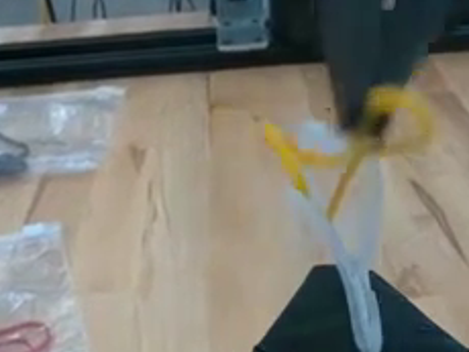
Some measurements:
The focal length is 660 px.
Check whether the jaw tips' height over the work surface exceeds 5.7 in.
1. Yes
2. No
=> 1
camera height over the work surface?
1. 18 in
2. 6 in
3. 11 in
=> 3
